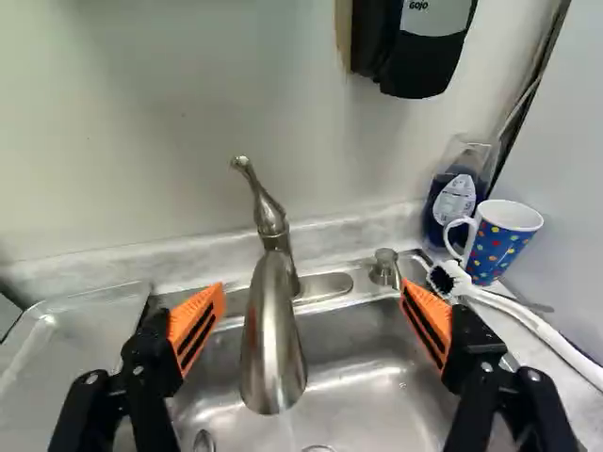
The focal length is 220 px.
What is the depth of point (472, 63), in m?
0.34
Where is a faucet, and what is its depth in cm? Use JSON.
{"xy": [273, 347], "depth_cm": 16.3}
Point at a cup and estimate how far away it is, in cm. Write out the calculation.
Pixel: (500, 247)
Opposite edges: (476, 209), (514, 258)
Apparent size = sqrt((514 - 476)^2 + (258 - 209)^2) = 62 px
True size: about 9.9 cm
Depth = focal length * true size / apparent size = 220 * 9.9 / 62 = 35.1 cm
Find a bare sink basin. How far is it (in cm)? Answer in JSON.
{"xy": [353, 396], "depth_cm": 46.0}
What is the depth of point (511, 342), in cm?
33.6
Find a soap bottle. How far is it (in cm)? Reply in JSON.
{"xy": [458, 196], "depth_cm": 39.6}
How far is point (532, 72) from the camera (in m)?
0.35
